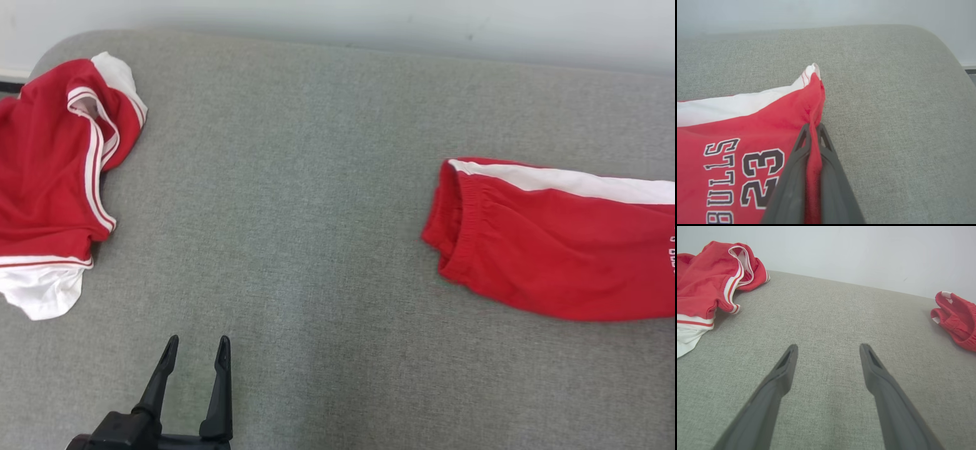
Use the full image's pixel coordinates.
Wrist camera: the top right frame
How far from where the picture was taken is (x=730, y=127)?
0.158 meters

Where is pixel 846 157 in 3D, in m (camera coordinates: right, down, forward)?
(0.021, 0.046, 0.154)

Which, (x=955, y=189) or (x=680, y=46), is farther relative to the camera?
(x=680, y=46)

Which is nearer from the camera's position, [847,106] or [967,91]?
[847,106]

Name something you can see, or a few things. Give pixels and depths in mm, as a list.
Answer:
- garment [681, 130]: 150 mm

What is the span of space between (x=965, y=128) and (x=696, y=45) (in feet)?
1.256

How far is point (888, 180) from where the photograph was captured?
0.488 feet

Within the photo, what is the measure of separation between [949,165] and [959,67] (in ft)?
0.529

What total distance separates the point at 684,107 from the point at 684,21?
1.098 ft

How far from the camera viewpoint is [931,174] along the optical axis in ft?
0.510

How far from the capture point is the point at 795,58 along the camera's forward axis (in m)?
0.213

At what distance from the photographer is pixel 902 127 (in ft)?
0.576

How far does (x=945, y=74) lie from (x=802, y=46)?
0.683 ft

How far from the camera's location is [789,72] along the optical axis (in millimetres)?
200

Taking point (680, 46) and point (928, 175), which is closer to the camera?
point (928, 175)

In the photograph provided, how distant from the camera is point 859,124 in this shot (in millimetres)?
172

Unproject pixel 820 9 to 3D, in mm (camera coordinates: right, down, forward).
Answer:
(-17, -244, 377)

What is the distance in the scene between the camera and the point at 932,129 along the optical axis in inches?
7.05
